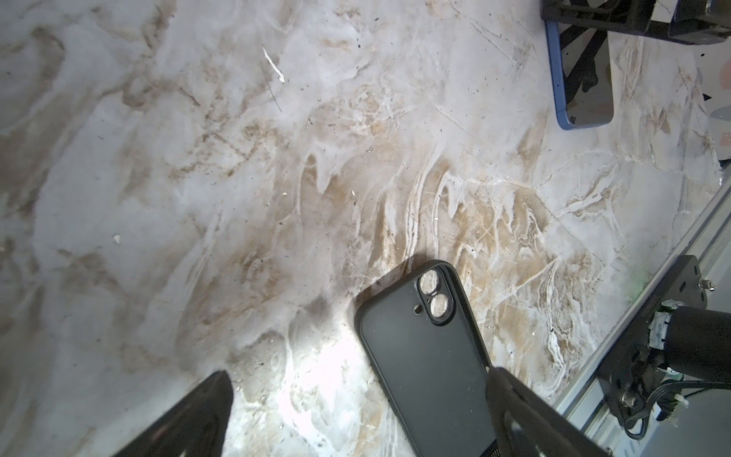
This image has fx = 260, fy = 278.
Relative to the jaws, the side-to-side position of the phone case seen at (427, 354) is 5 cm to the right.
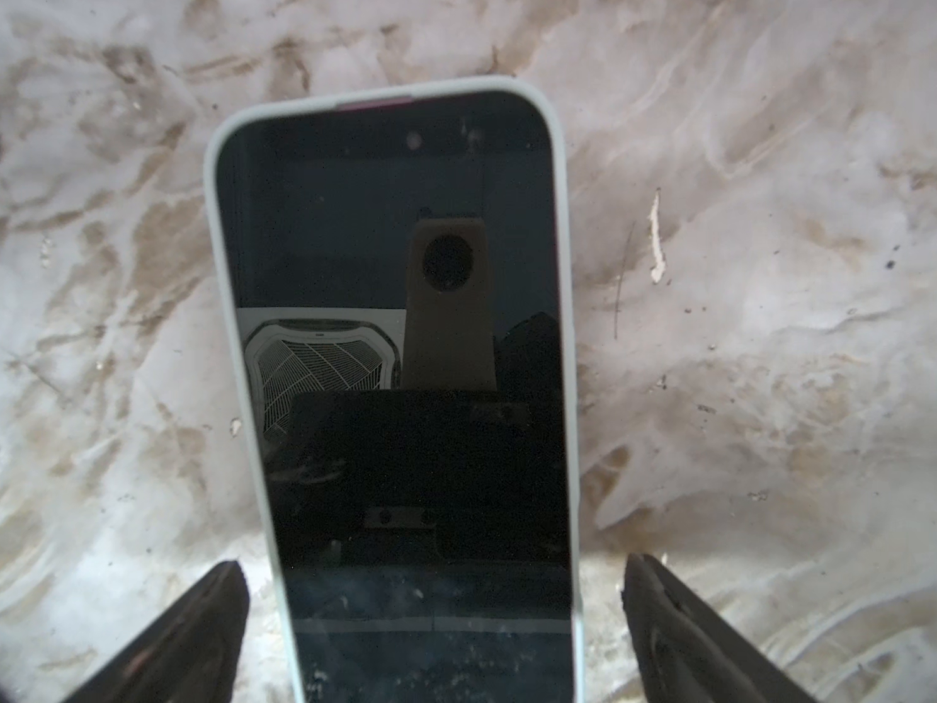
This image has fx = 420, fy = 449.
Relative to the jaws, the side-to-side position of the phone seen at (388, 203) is 1 cm to the left.
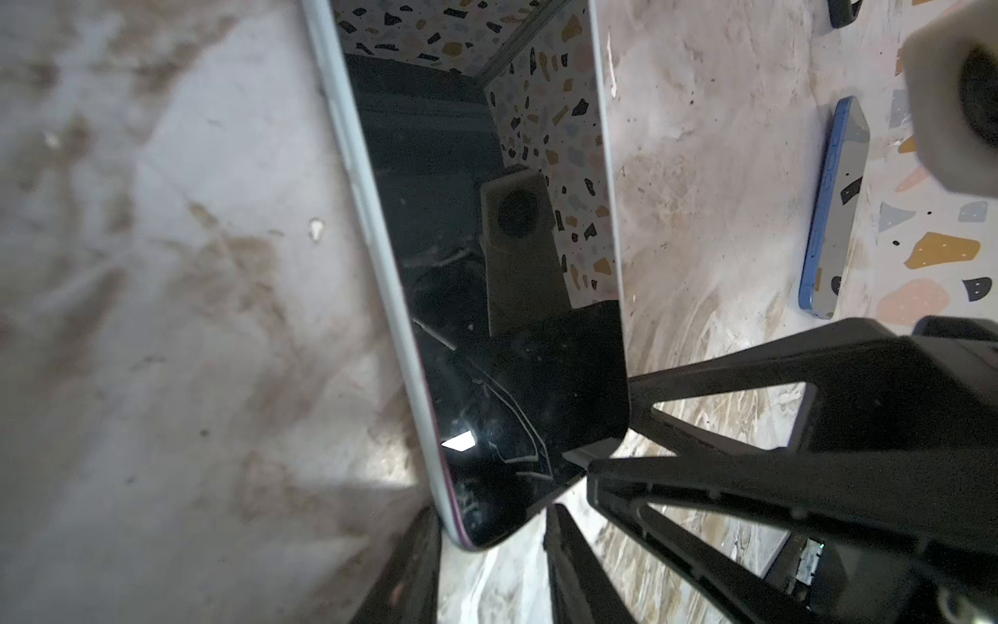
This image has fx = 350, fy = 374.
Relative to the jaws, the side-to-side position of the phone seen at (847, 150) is 26 cm to the right.
